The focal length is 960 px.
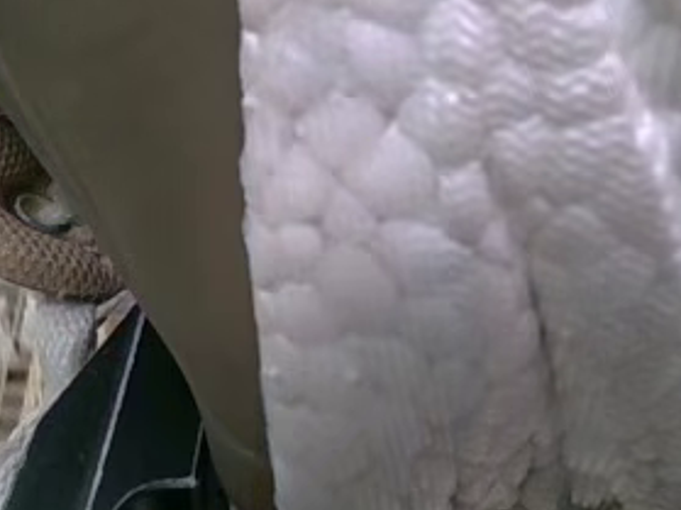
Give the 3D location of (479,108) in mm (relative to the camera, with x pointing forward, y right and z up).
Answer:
(59, 9, 9)

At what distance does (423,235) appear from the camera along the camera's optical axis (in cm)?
5.6

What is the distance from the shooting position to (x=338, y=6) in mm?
63

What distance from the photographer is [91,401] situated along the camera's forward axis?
0.069m

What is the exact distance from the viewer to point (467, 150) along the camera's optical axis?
5.7 cm

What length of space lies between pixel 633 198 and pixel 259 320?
0.078ft

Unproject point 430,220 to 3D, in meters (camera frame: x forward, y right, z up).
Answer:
(0.056, 0.005, 0.002)

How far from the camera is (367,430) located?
0.195 ft

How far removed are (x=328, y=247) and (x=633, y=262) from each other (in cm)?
1.8

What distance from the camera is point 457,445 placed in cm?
6.1

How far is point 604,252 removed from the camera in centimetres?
5.6

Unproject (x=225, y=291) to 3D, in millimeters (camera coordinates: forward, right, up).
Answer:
(59, -7, -2)

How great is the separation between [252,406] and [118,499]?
10 mm

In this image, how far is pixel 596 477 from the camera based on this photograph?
0.212 feet

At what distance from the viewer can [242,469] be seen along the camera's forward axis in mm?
65
